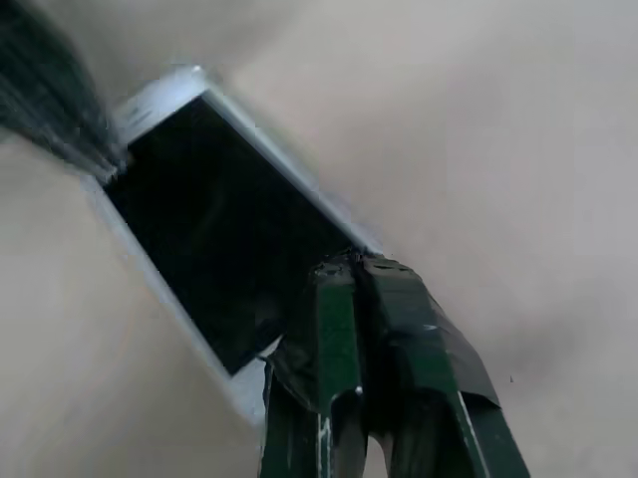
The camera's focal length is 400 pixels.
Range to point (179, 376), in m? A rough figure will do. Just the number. 0.10
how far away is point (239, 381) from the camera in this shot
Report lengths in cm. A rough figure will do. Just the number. 10
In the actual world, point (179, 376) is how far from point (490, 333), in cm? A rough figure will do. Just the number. 8
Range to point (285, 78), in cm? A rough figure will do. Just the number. 13
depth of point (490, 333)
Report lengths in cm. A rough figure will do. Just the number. 10
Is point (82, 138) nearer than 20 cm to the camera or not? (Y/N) Y
